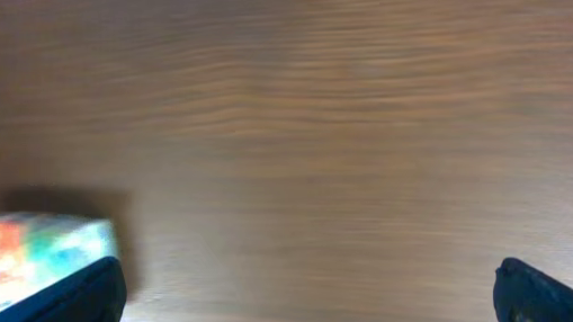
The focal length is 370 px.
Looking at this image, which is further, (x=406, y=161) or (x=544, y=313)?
(x=406, y=161)

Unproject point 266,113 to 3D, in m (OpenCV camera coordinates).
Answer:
(-0.012, -0.029, 0.223)

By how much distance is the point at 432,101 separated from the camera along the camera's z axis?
19.5cm

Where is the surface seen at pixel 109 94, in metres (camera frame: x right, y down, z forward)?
(-0.121, -0.046, 0.253)

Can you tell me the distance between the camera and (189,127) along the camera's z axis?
0.789ft

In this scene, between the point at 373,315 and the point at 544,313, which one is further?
the point at 373,315

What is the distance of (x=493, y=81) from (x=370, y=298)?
14.5 cm

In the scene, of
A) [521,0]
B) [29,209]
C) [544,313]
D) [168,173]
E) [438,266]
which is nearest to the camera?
[544,313]

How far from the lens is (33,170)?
11.24 inches

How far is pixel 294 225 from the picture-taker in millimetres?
232

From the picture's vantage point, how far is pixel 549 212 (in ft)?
0.617

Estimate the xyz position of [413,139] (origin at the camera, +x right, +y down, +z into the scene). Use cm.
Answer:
(7.2, -1.2, 20.1)

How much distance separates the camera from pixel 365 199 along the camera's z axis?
216 mm

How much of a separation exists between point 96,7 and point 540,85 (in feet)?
0.896

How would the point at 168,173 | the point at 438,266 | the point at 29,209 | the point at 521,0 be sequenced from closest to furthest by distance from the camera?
the point at 521,0, the point at 438,266, the point at 168,173, the point at 29,209

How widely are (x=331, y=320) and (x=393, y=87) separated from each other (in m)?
0.151

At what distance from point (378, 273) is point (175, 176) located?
0.146m

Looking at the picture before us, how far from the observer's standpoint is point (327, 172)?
220 millimetres

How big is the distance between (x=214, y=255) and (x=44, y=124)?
159mm

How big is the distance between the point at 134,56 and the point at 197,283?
16.0 cm

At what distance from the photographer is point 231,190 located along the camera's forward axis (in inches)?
9.46

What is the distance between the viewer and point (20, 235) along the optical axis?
0.263 metres
